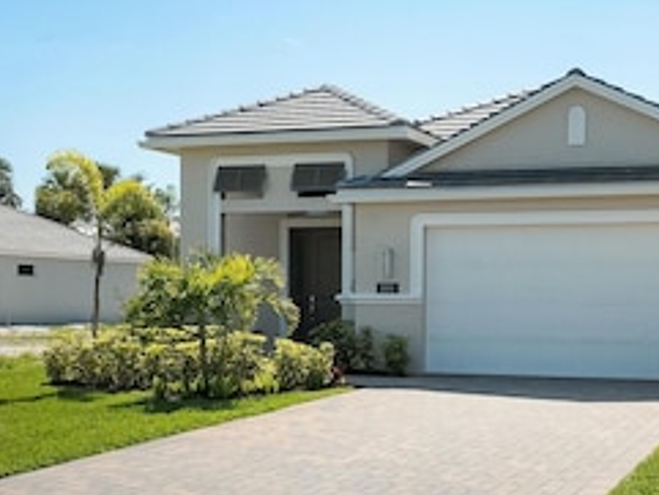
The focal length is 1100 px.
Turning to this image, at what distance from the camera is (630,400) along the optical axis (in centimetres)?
1573

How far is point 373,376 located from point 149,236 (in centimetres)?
3231

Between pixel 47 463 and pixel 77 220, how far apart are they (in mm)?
48231

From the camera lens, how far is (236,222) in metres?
24.8

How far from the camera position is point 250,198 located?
24.1 metres

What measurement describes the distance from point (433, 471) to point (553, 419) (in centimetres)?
401

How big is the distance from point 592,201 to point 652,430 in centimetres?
698

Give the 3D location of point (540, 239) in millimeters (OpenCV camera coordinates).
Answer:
(3743, -130, 19515)

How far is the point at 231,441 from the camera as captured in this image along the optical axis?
12.2m

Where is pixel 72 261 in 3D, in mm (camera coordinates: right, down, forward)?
(-9752, 573, 42231)

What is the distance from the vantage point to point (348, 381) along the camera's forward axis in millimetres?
18764

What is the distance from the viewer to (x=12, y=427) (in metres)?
13.5

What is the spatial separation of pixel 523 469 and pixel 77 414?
270 inches

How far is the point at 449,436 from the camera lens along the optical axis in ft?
40.6

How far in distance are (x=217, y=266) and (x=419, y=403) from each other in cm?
386

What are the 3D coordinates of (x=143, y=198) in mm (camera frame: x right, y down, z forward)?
(-4470, -1149, 26851)

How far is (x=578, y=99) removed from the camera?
2039 cm

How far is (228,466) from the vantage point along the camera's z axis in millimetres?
10593
